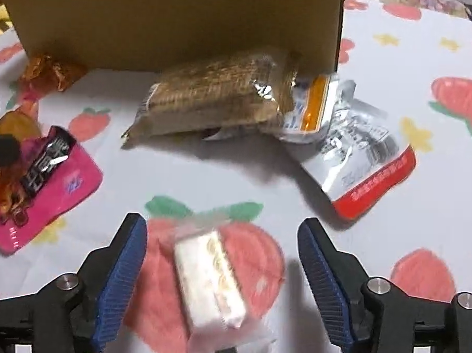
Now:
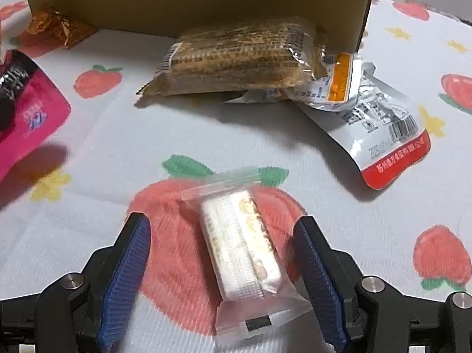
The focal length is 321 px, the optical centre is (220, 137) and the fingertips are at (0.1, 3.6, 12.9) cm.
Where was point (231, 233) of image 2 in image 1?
[199, 273]
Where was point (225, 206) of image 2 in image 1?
[194, 248]
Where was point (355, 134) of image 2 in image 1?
[328, 163]
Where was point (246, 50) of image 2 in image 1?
[214, 89]
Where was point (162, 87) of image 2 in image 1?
[144, 128]
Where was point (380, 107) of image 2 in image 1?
[355, 131]
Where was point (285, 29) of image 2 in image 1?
[253, 63]
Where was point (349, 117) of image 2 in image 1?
[322, 146]
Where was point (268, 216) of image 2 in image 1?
[241, 251]
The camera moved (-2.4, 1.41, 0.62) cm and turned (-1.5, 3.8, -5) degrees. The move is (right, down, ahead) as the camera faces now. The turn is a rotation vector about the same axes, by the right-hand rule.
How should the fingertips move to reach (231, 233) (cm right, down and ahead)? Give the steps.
Same point in image 1: (199, 273)
Lens distortion: small
Without the rotation = (199, 273) rotated by (1.5, -3.8, 5) degrees = (166, 261)
Shift in x = 166 − 231 = -65 px
Pixels from centre = 166 − 220 = -54 px
Depth = (focal length × move right − pixels from centre × move ahead) ÷ shift = (321 × (-2.4) − (-54) × 0.62) ÷ (-65) = (-770.4 − (-33.48)) ÷ (-65) = -736.92 ÷ (-65) = 11.3 cm
Right of the camera = (x − centre x) × depth ÷ focal length = (231 − 220) × 11.3 ÷ 321 = 0.4 cm
Down from the camera = (y − centre y) × depth ÷ focal length = (233 − 137) × 11.3 ÷ 321 = 3.4 cm
From the fingertips = (right, down, depth) − fingertips = (0.4, 3.4, 11.3) − (0.1, 3.6, 12.9) = (0.3, -0.2, -1.6) cm
Would the fingertips close on that exact spot? yes
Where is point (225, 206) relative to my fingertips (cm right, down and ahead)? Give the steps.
Same point in image 1: (194, 248)
Lens distortion: small
Without the rotation = (194, 248) rotated by (1.5, -3.8, 5) degrees = (164, 236)
Shift in x = 164 − 225 = -61 px
Pixels from centre = 164 − 220 = -56 px
Depth = (focal length × move right − pixels from centre × move ahead) ÷ shift = (321 × (-2.4) − (-56) × 0.62) ÷ (-61) = (-770.4 − (-34.72)) ÷ (-61) = -735.68 ÷ (-61) = 12.1 cm
Right of the camera = (x − centre x) × depth ÷ focal length = (225 − 220) × 12.1 ÷ 321 = 0.2 cm
Down from the camera = (y − centre y) × depth ÷ focal length = (206 − 137) × 12.1 ÷ 321 = 2.6 cm
From the fingertips = (right, down, depth) − fingertips = (0.2, 2.6, 12.1) − (0.1, 3.6, 12.9) = (0.1, -1.0, -0.8) cm
Would the fingertips close on that exact spot? maybe
